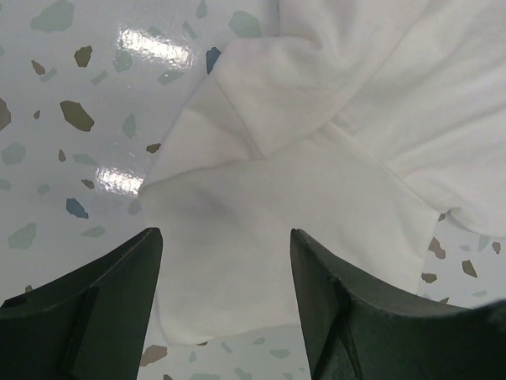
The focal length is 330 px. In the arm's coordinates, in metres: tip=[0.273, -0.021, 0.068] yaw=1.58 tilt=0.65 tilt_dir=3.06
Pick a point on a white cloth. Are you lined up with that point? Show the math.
White cloth: pixel (348, 128)
Going straight down, the gripper lands at: (222, 201)
Error right in the image ≈ 0.079 m
Error up in the image ≈ 0.046 m
Image right, in the arm's axes = (cos(yaw), sin(yaw)) = (cos(1.58), sin(1.58)) = (-0.009, 1.000)
Image up, in the arm's axes = (-sin(yaw), cos(yaw)) = (-1.000, -0.009)
Move = error right × image right + error up × image up = 0.079 × (-0.009, 1.000) + 0.046 × (-1.000, -0.009) = (-0.047, 0.079) m
Target = tip + move = (0.273, -0.021) + (-0.047, 0.079) = (0.226, 0.058) m
Length of the move = √((-0.047)² + 0.079²) = 0.092 m
Lined up (within 0.02 m)? 0.092 ≥ 0.02, so no
